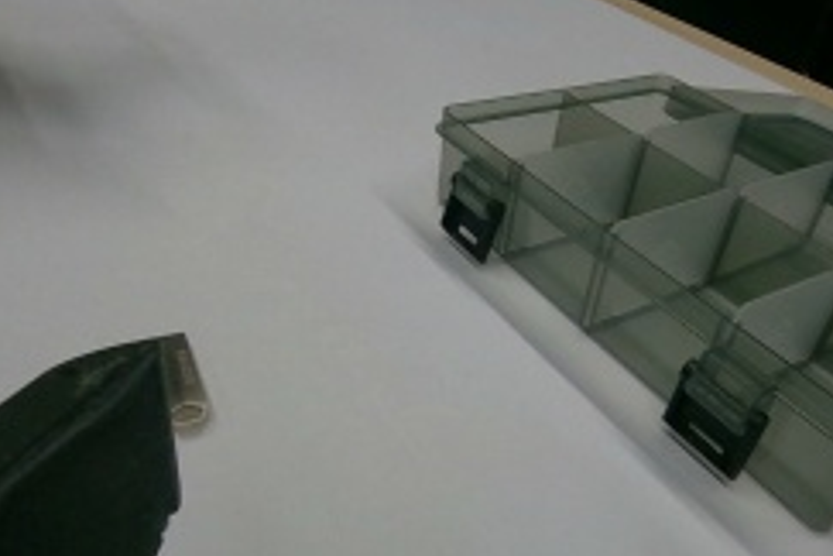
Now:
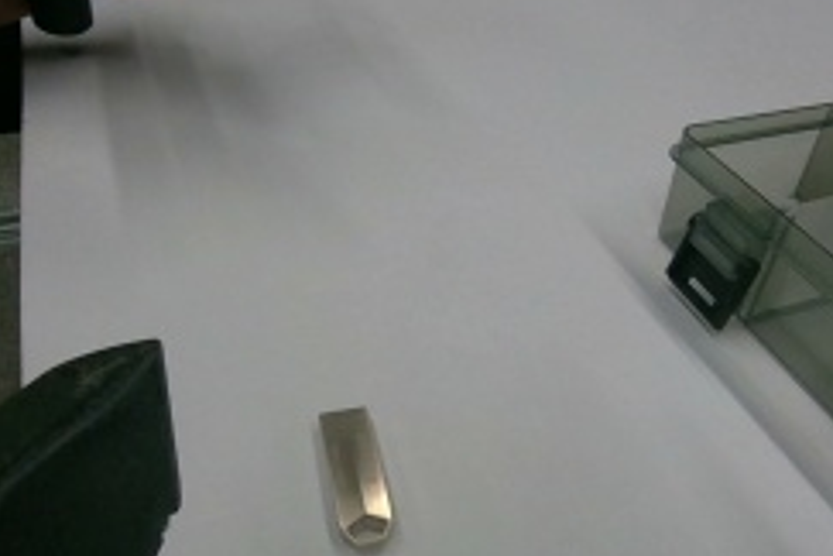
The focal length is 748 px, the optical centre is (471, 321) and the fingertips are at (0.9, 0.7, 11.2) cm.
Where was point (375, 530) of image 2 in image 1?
[193, 415]
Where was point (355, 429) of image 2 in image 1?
[176, 347]
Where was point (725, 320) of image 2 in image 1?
[485, 255]
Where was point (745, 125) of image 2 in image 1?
[496, 106]
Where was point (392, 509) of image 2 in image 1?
[208, 402]
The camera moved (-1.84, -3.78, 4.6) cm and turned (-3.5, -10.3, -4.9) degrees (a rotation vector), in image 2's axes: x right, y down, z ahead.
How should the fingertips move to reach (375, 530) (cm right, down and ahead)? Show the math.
Match in image 1: (193, 415)
Lens distortion: small
With the camera's turn undone = (193, 415) rotated by (3.5, 10.3, 4.9) degrees = (334, 348)
Disparity in y = 348 − 530 = -182 px
Pixels from centre = 348 − 321 = 27 px
Depth = (focal length × move down − pixels from centre × move ahead) / disparity = (748 × (-3.78) − 27 × 4.6) / (-182) = (-2827.44 − 124.2) / (-182) = -2951.64 / (-182) = 16.2 cm
Right of the camera = (x − centre x) × depth / focal length = (375 − 471) × 16.2 / 748 = -2.1 cm
Down from the camera = (y − centre y) × depth / focal length = (530 − 321) × 16.2 / 748 = 4.5 cm
Offset = (right, down, depth) − fingertips = (-2.1, 4.5, 16.2) − (0.9, 0.7, 11.2) = (-3.0, 3.8, 5.0) cm
Between the fingers? no
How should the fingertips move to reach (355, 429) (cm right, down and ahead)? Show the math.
Match in image 1: (176, 347)
Lens distortion: small
With the camera's turn undone = (176, 347) rotated by (3.5, 10.3, 4.9) degrees = (323, 283)
Disparity in y = 283 − 429 = -146 px
Pixels from centre = 283 − 321 = -38 px
Depth = (focal length × move down − pixels from centre × move ahead) / disparity = (748 × (-3.78) − (-38) × 4.6) / (-146) = (-2827.44 − (-174.8)) / (-146) = -2652.64 / (-146) = 18.2 cm
Right of the camera = (x − centre x) × depth / focal length = (355 − 471) × 18.2 / 748 = -2.8 cm
Down from the camera = (y − centre y) × depth / focal length = (429 − 321) × 18.2 / 748 = 2.6 cm
Offset = (right, down, depth) − fingertips = (-2.8, 2.6, 18.2) − (0.9, 0.7, 11.2) = (-3.7, 1.9, 7.0) cm
Between the fingers? no
